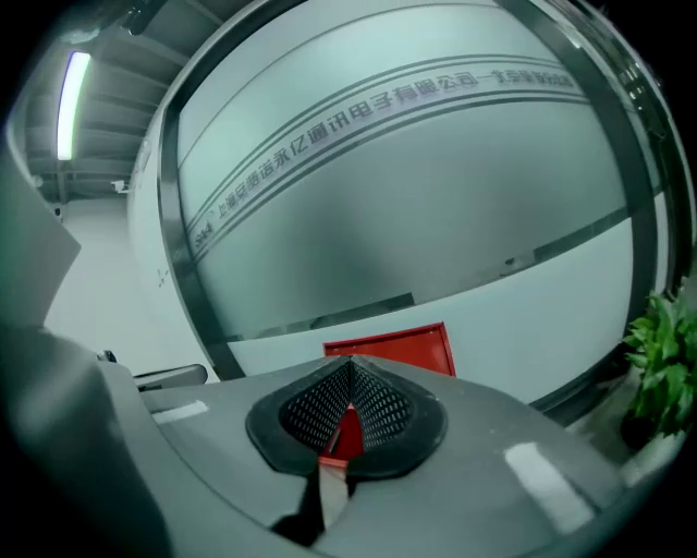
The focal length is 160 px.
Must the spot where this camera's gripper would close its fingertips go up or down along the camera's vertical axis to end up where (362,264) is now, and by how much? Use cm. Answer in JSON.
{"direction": "up", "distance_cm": 8.1}

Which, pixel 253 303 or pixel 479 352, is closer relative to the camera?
pixel 479 352

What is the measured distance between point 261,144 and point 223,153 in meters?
0.23

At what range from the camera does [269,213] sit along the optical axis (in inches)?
18.52

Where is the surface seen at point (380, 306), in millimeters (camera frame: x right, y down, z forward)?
(81, 86, 437)

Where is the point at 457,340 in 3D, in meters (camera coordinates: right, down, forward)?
(0.298, 0.182, 0.393)

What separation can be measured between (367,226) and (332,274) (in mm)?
160

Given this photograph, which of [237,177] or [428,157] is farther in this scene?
[237,177]

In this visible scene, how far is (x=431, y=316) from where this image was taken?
40.2 cm

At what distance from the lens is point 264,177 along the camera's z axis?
0.45 m

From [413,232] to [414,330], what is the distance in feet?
0.82

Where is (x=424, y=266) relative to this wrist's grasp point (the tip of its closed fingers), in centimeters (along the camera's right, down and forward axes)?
(18.7, -7.4, 27.7)

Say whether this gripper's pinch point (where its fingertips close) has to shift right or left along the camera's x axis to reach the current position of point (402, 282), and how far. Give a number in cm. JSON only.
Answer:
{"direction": "right", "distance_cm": 13.8}

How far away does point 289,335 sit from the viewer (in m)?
0.55

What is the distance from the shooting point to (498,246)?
12.62 inches

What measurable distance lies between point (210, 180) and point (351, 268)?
2.393 feet

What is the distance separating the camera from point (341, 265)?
0.44m

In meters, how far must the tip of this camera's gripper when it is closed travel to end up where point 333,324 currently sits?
0.40

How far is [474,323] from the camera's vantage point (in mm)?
372

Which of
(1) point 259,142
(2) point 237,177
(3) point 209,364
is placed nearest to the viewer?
(1) point 259,142

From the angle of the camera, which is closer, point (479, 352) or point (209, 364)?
point (479, 352)

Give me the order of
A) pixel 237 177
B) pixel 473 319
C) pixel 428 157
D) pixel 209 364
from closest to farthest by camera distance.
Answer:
pixel 428 157
pixel 473 319
pixel 237 177
pixel 209 364

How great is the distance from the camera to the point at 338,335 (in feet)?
1.62

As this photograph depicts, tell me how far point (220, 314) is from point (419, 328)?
2.816 ft

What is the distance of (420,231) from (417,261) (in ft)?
0.23

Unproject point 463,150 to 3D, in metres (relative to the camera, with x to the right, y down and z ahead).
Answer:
(0.272, -0.300, 0.294)

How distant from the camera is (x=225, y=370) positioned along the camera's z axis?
65.7 cm
